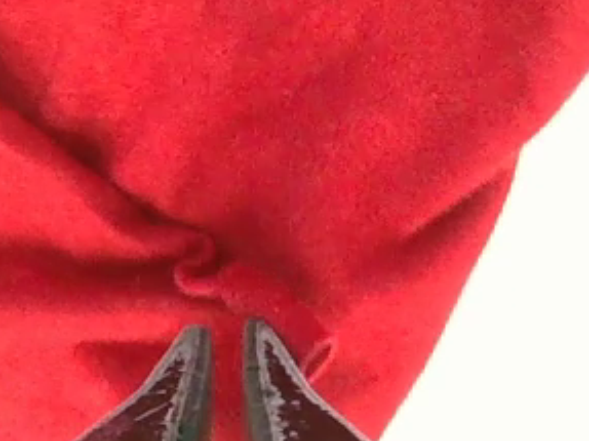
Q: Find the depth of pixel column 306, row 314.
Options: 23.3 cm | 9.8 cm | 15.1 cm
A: 15.1 cm
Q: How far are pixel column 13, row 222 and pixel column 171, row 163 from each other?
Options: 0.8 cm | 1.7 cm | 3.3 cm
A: 3.3 cm
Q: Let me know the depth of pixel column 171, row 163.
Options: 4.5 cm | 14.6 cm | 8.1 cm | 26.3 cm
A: 14.6 cm
